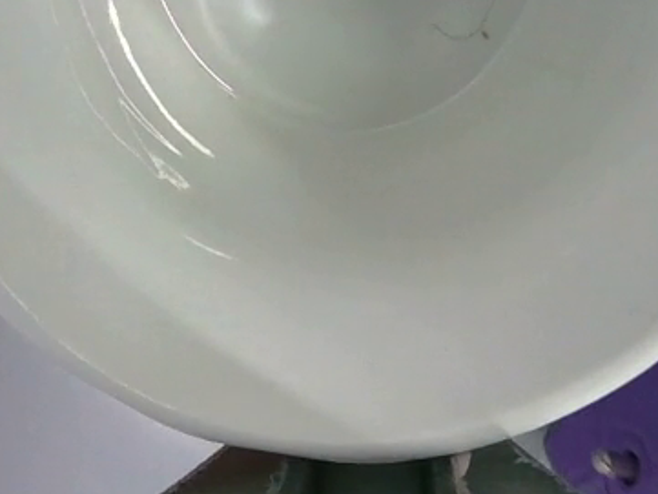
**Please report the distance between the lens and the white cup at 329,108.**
roughly 5.5 in

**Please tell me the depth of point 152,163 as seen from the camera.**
roughly 4.4 in

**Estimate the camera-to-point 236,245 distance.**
roughly 4.4 in

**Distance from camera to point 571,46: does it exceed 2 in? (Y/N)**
Y

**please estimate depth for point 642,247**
roughly 3.5 in

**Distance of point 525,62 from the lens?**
roughly 5.0 in

